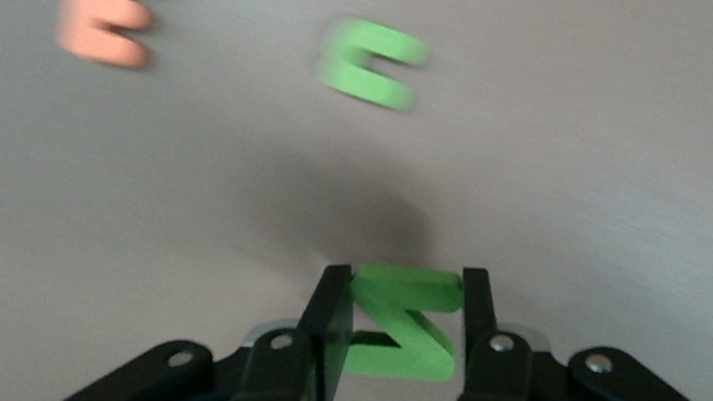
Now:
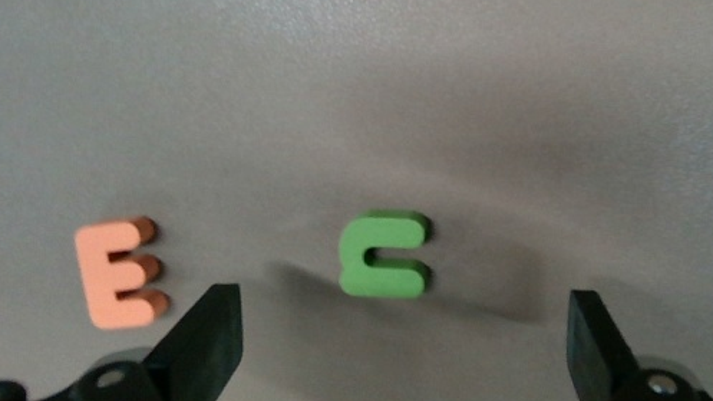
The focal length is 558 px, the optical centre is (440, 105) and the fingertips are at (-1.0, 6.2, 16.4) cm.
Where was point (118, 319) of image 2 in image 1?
[93, 48]
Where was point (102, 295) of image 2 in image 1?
[86, 21]
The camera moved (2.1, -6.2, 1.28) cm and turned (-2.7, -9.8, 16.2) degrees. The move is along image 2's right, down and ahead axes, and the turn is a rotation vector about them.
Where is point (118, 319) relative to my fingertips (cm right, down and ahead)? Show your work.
In image 1: (93, 48)
Lens distortion: small
With the camera's turn undone = (93, 48) rotated by (2.7, 9.8, -16.2) degrees = (207, 106)
Shift in y = 106 − 319 = -213 px
Pixels from centre = 106 − 105 = 1 px
Depth = (focal length × move down − pixels from centre × move ahead) / shift = (558 × (-6.2) − 1 × 1.28) / (-213) = (-3459.6 − 1.28) / (-213) = -3460.88 / (-213) = 16.2 cm
Right of the camera ≈ -9.5 cm
Down from the camera ≈ 6.3 cm
From the fingertips = (right, down, depth) − fingertips = (-9.5, 6.3, 16.2) − (-1.0, 6.2, 16.4) = (-8.5, 0.1, -0.2) cm
Would the fingertips close on that exact spot? no
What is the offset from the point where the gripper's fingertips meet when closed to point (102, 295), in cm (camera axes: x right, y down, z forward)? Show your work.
In image 1: (86, 21)
Lens distortion: small
With the camera's turn undone = (86, 21) rotated by (2.7, 9.8, -16.2) degrees = (194, 84)
Shift in y = 84 − 295 = -211 px
Pixels from centre = 84 − 105 = -21 px
Depth = (focal length × move down − pixels from centre × move ahead) / shift = (558 × (-6.2) − (-21) × 1.28) / (-211) = (-3459.6 − (-26.88)) / (-211) = -3432.72 / (-211) = 16.3 cm
Right of the camera = (x − centre x) × depth / focal length = (102 − 440) × 16.3 / 558 = -9.9 cm
Down from the camera = (y − centre y) × depth / focal length = (295 − 105) × 16.3 / 558 = 5.6 cm
From the fingertips = (right, down, depth) − fingertips = (-9.9, 5.6, 16.3) − (-1.0, 6.2, 16.4) = (-8.9, -0.6, -0.1) cm
Would the fingertips close on that exact spot? no
